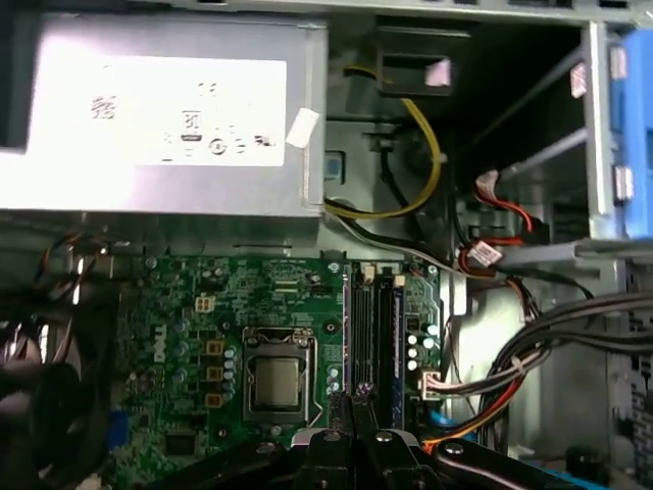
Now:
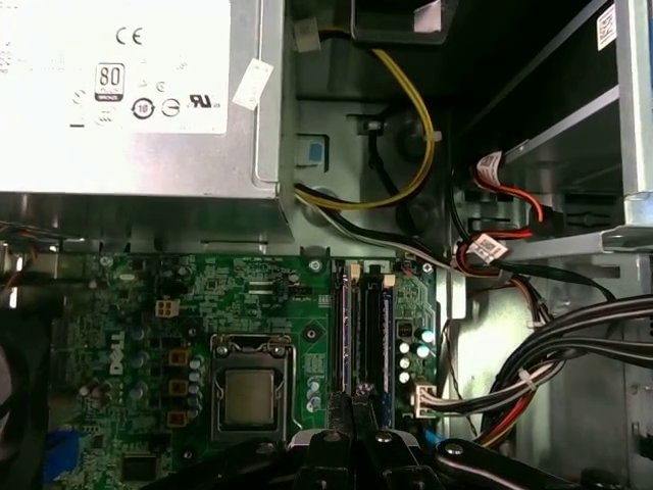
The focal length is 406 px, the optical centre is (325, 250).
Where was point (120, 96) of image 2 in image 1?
[200, 137]
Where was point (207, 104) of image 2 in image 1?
[268, 143]
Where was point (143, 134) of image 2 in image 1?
[217, 167]
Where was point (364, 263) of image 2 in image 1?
[377, 266]
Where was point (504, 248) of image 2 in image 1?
[499, 254]
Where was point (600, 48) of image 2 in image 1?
[574, 95]
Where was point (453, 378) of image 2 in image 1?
[455, 366]
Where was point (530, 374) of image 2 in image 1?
[521, 360]
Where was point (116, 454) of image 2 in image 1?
[160, 432]
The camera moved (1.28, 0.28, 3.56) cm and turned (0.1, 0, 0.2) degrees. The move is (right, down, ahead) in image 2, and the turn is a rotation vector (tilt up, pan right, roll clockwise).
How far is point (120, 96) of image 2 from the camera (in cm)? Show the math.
Match in image 1: (200, 137)
Lens distortion: small
Without the rotation = (200, 137) rotated by (-0.1, 0, -0.2) degrees = (200, 138)
Disparity in x = 200 − 120 = 80 px
Pixels from centre = 200 − 325 = -125 px
Depth = (focal length × move right − pixels from centre × move ahead) ÷ disparity = (406 × 1.28 − (-125) × 3.56) ÷ 80 = (519.68 − (-445)) ÷ 80 = 964.68 ÷ 80 = 12.1 cm
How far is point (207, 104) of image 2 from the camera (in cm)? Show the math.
Match in image 1: (268, 143)
Lens distortion: small
Without the rotation = (268, 143) rotated by (-0.1, 0, -0.2) degrees = (268, 144)
Disparity in x = 268 − 207 = 61 px
Pixels from centre = 268 − 325 = -57 px
Depth = (focal length × move right − pixels from centre × move ahead) ÷ disparity = (406 × 1.28 − (-57) × 3.56) ÷ 61 = (519.68 − (-202.92)) ÷ 61 = 722.6 ÷ 61 = 11.8 cm
